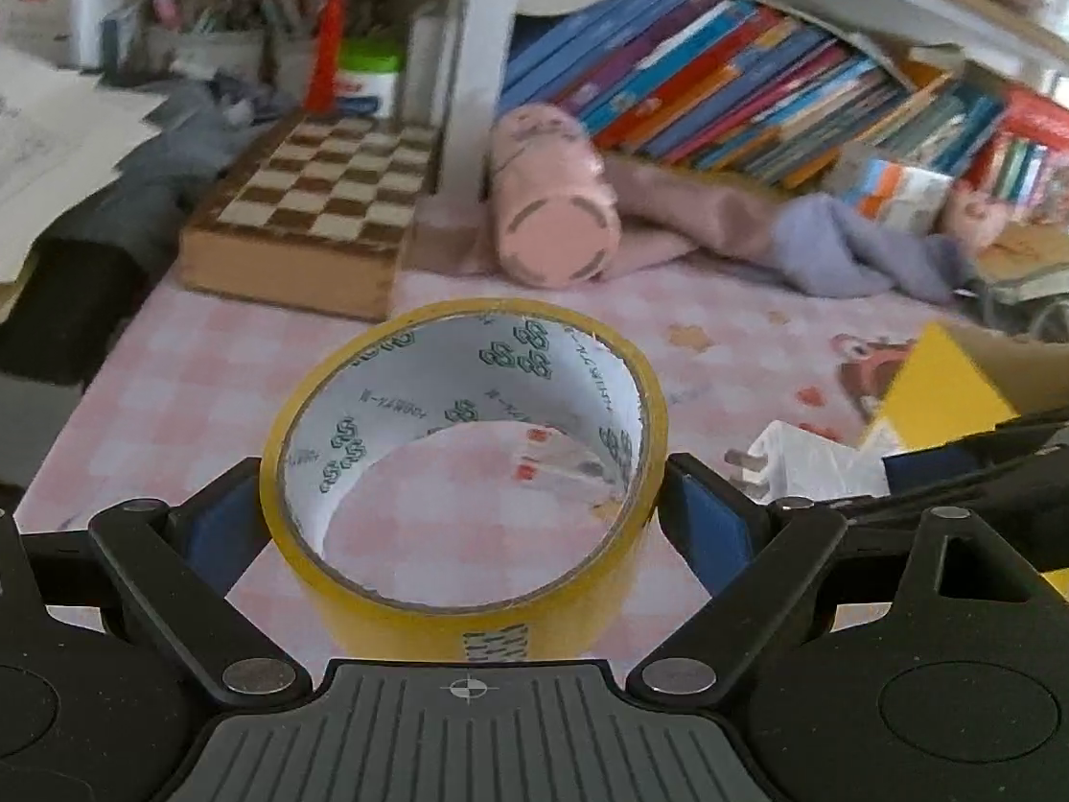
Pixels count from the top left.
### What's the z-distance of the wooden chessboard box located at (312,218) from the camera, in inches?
around 19 in

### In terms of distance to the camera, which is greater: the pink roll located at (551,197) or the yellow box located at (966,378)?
the pink roll

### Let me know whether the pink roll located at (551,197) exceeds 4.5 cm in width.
yes

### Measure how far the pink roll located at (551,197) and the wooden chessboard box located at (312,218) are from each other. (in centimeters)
around 17 cm

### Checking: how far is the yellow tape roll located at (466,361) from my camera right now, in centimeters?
around 17 cm

